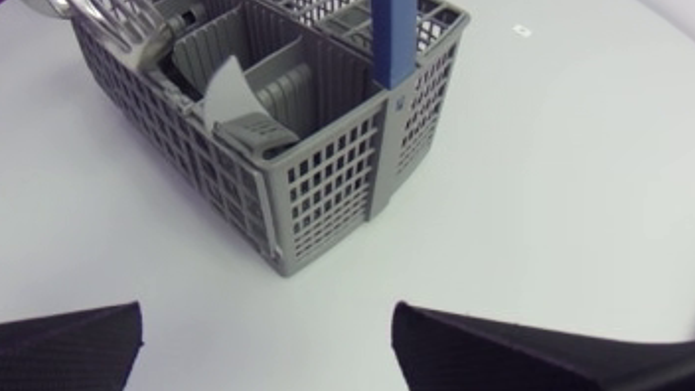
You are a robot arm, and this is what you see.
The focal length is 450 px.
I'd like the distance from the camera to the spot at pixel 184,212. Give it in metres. It's roughly 0.290 metres from the lens.
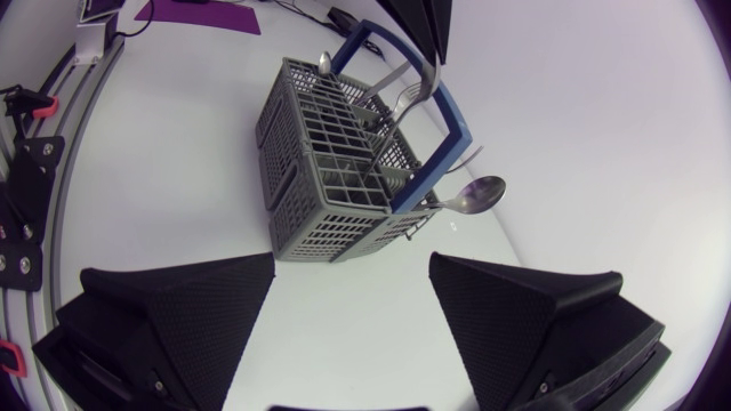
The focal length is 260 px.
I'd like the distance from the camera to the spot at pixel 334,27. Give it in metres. It's roughly 0.905 metres from the lens.
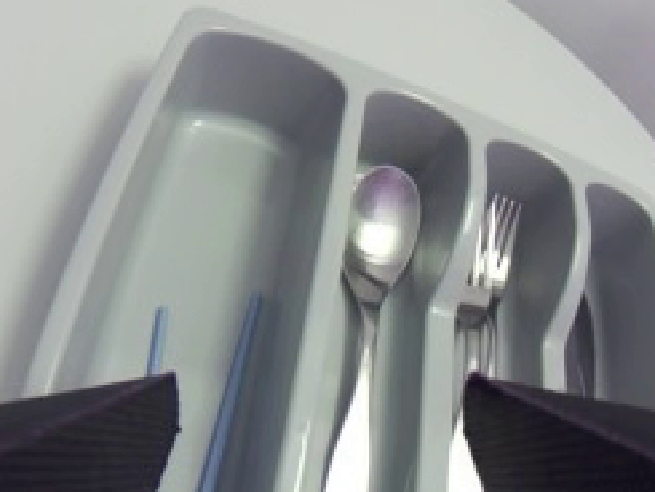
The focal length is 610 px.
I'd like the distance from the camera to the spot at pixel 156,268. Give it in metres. It's roughly 0.256 metres from the lens.
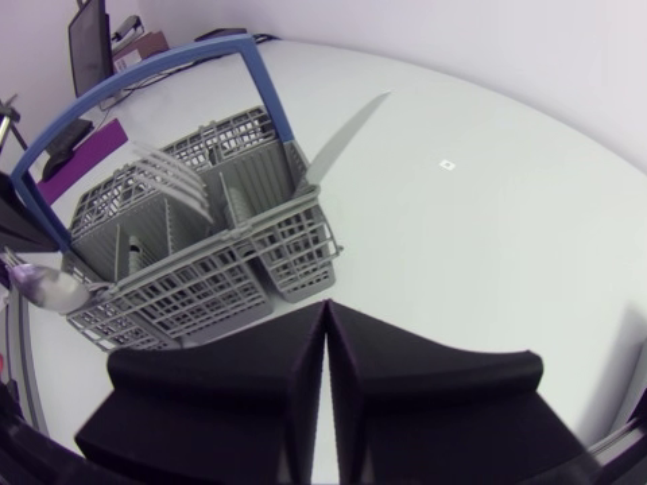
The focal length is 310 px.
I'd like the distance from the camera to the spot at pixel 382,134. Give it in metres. It's roughly 0.413 metres from the lens.
